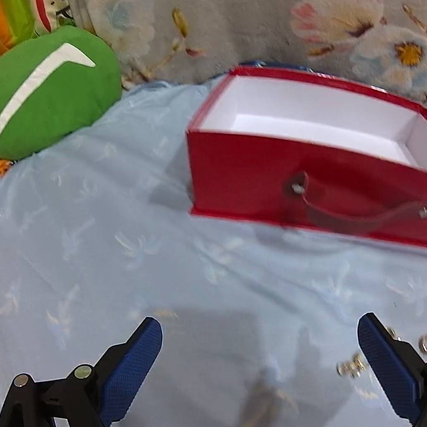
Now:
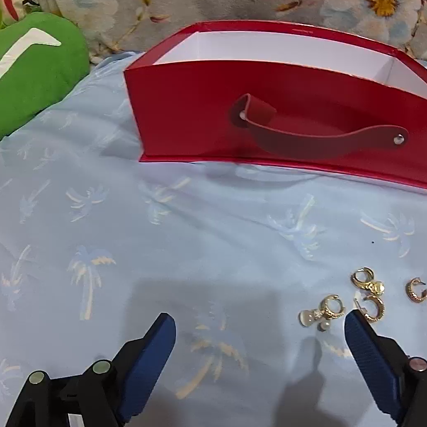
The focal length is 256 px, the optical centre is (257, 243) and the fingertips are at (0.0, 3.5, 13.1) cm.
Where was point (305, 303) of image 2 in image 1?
[342, 357]
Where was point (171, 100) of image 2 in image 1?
[230, 167]
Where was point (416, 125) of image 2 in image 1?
out of view
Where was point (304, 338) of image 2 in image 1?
[341, 385]
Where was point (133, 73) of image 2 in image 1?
[195, 136]
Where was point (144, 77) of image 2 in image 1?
[206, 141]
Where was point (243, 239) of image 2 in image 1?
[292, 302]
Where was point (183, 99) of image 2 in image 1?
[242, 168]
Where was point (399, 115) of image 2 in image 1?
[426, 193]
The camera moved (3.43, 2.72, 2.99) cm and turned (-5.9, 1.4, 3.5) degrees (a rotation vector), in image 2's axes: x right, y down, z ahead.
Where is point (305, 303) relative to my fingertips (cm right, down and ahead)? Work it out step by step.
In image 1: (342, 357)
Lens distortion: too large to triangulate
Depth ≈ 14.9 cm
Right of the camera ≈ 2.9 cm
Down from the camera ≈ 3.6 cm
Offset = (right, down, depth) - fingertips = (2.9, 3.6, 14.9) - (0.0, 3.5, 13.1) = (2.9, 0.1, 1.8) cm
Between the fingers? no
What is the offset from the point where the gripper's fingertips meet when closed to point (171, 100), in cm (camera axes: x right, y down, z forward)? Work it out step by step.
In image 1: (230, 167)
Lens distortion: too large to triangulate
Depth ≈ 16.5 cm
Right of the camera ≈ -6.6 cm
Down from the camera ≈ -11.0 cm
Offset = (right, down, depth) - fingertips = (-6.6, -11.0, 16.5) - (0.0, 3.5, 13.1) = (-6.6, -14.5, 3.4) cm
Between the fingers? no
